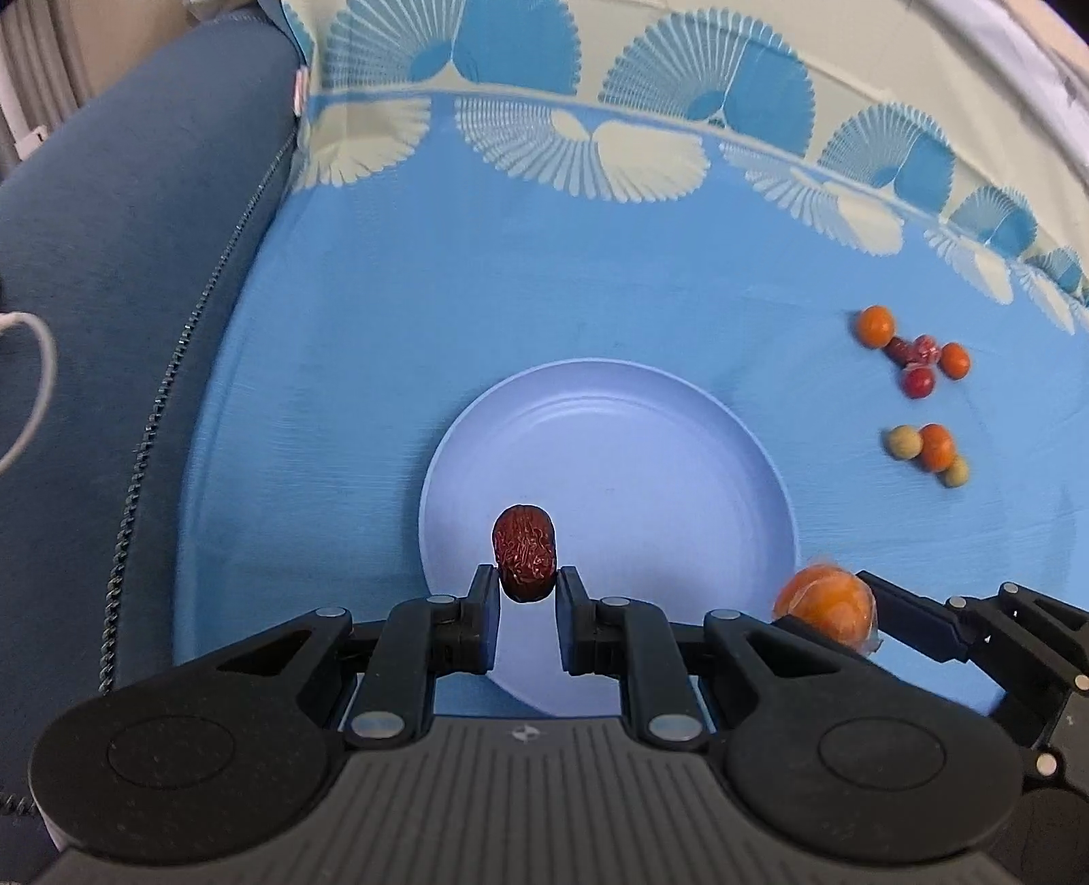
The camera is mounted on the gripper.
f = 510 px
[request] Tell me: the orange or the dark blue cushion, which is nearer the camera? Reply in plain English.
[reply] The orange is closest.
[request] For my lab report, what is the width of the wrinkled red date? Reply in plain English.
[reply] Looks like 0.7 inches.
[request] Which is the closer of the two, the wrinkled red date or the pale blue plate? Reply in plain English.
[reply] Closer: the wrinkled red date
